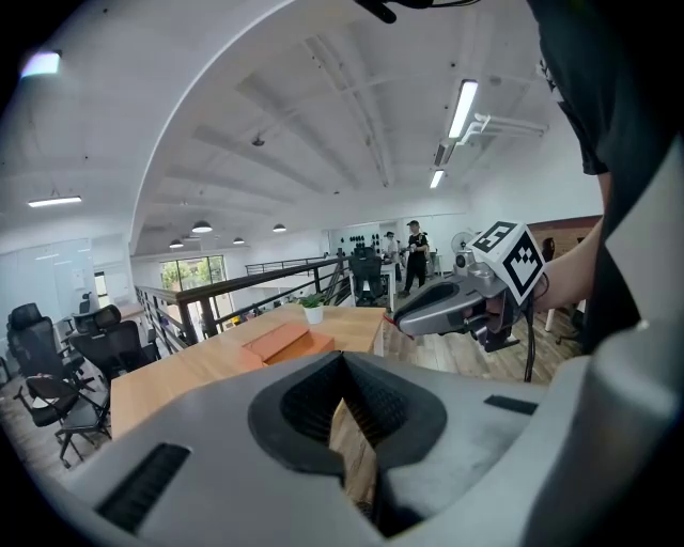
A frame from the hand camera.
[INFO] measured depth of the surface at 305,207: 6.08 m.
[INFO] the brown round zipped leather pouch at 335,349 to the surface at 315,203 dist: Not in this picture.
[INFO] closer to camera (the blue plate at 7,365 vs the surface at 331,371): Blue plate not visible.
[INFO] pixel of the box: 281,344
